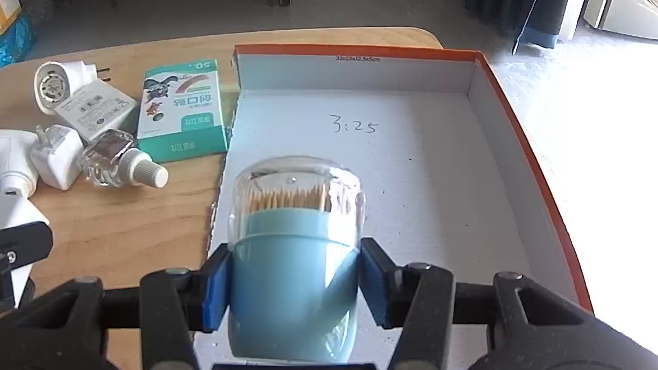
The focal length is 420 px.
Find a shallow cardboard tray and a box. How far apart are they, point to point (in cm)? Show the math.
Shallow cardboard tray: at (432, 138), depth: about 34.1 cm
Box: at (180, 115), depth: about 32.9 cm
Offset across the image: about 21.0 cm
Depth offset = 34.1 - 32.9 = 1.2 cm
Total distance = sqrt(offset across the image^2 + depth offset^2) = sqrt(21.0^2 + 1.2^2) = 21.0 cm
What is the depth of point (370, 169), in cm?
31.7
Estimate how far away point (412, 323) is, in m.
0.071
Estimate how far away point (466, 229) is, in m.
0.276
